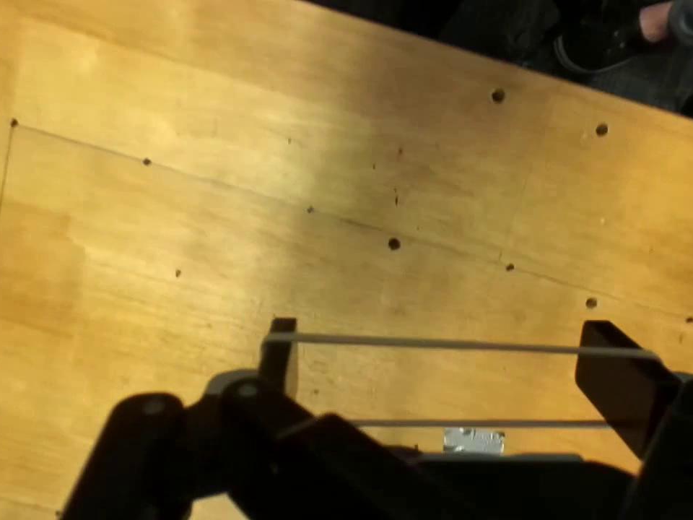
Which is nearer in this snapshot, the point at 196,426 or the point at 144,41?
the point at 196,426

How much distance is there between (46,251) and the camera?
1.331 ft

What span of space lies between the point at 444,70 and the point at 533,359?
229 millimetres

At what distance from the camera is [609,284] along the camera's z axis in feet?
1.330

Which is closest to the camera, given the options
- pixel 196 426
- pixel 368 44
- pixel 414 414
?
pixel 196 426

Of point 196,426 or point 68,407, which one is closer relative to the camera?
point 196,426

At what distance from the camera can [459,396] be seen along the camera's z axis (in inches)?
16.51

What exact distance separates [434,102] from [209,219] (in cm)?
18.8

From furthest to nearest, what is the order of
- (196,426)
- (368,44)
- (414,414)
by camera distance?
(414,414) → (368,44) → (196,426)

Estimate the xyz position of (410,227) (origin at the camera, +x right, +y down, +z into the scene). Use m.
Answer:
(0.048, -0.024, 0.400)

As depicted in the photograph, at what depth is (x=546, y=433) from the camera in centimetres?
42.5

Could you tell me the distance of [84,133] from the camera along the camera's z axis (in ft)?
1.286

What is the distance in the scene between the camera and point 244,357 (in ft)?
1.362

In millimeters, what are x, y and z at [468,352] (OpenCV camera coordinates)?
(95, 72, 414)

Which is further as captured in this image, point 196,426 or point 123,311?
point 123,311

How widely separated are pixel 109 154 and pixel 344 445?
0.371m

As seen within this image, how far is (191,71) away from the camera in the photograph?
384 mm

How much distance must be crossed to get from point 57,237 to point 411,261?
0.891 ft

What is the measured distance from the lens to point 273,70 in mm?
384

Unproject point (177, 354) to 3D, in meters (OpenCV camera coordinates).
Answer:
(-0.133, 0.074, 0.415)

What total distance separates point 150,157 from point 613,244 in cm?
35.3

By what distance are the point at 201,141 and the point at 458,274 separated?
0.217 meters

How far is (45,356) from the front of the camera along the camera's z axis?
41.8 cm
